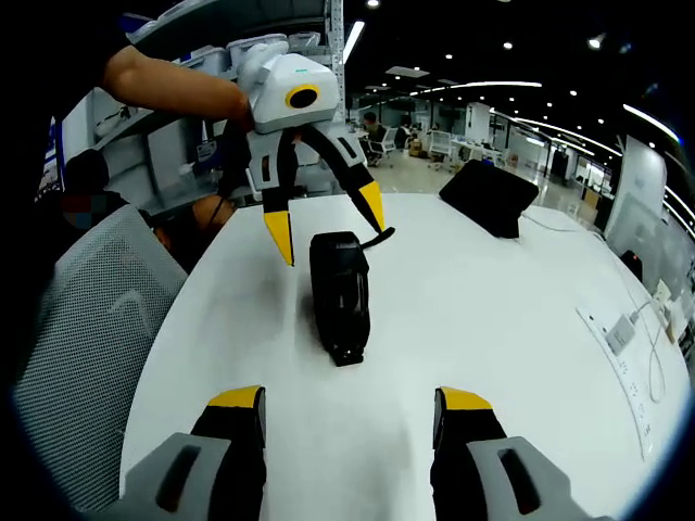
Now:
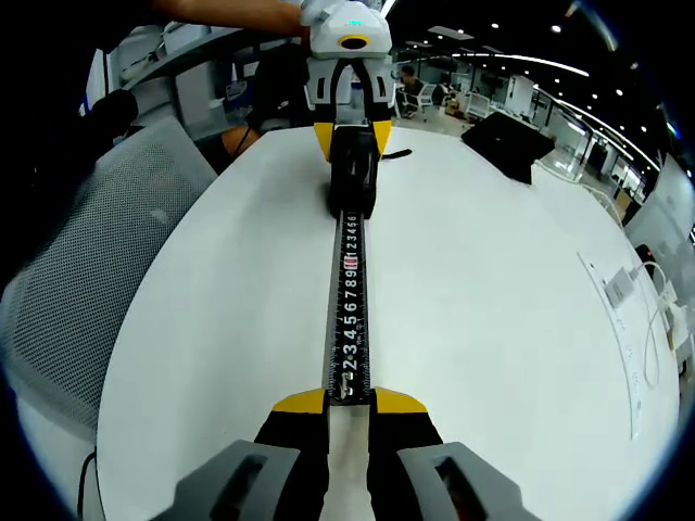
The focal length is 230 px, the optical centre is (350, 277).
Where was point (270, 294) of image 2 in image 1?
[274, 451]
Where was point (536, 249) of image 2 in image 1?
[538, 323]
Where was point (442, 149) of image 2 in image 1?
[422, 213]
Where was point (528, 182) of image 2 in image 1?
[515, 236]
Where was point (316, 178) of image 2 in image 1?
[296, 278]
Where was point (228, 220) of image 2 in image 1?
[206, 347]
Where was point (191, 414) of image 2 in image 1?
out of view
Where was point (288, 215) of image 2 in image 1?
[272, 343]
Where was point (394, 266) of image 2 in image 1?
[401, 401]
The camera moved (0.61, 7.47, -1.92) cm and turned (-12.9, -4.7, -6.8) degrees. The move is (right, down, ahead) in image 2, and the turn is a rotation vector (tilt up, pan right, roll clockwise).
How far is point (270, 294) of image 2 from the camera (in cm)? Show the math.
Match in image 1: (274, 451)
Lens distortion: too large to triangulate
Estimated depth: about 17.3 cm
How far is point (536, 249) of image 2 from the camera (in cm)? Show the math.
Match in image 1: (538, 323)
Lens distortion: too large to triangulate
Estimated depth: about 22.1 cm
